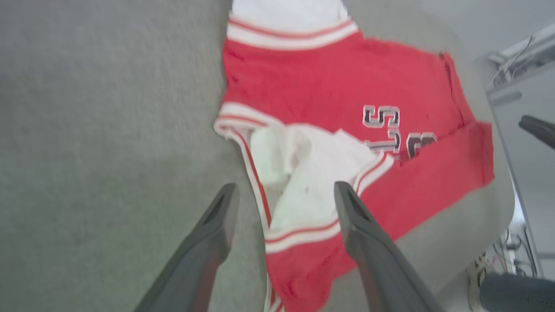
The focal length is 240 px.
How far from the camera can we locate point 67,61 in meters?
0.155

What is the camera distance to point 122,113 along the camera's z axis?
161mm

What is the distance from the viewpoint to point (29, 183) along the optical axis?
0.440 feet

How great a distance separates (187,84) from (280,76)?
0.084m

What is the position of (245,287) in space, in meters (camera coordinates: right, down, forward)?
(-0.023, 0.096, 0.177)

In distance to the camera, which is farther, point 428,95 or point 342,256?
point 428,95

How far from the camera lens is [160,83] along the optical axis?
176mm

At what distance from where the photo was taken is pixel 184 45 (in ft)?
0.629

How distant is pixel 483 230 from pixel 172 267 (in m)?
0.473

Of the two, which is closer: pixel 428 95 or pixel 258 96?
pixel 258 96

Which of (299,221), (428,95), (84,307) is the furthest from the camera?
(428,95)

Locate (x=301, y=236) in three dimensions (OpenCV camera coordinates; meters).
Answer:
(0.019, 0.063, 0.188)

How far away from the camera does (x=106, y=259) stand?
14.2cm

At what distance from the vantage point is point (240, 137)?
191 mm

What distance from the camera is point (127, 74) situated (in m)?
0.168

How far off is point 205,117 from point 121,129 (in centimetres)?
5.5

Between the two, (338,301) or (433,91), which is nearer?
(338,301)

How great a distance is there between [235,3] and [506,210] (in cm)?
56.2

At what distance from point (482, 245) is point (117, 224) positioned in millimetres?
476

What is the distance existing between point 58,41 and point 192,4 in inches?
4.12

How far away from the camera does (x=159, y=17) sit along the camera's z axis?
0.621 ft

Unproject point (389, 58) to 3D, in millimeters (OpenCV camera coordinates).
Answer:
(154, -134, 314)

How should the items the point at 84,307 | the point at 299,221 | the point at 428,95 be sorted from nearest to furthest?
the point at 84,307 → the point at 299,221 → the point at 428,95
